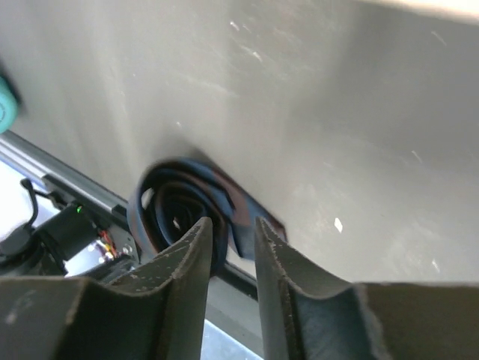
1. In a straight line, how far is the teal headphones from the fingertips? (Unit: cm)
roughly 35.5 centimetres
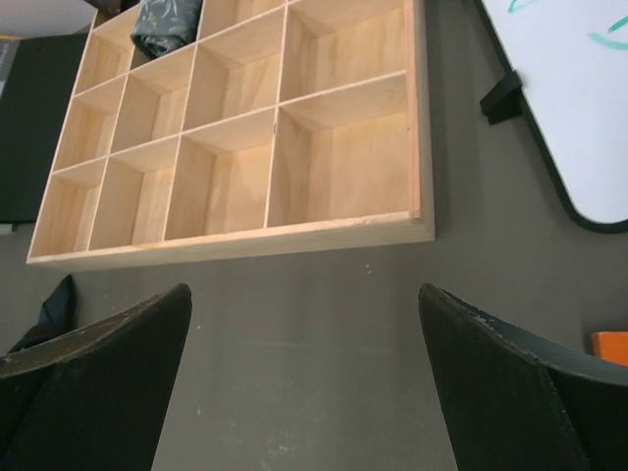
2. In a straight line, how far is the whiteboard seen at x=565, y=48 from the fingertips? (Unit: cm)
roughly 21.4 centimetres
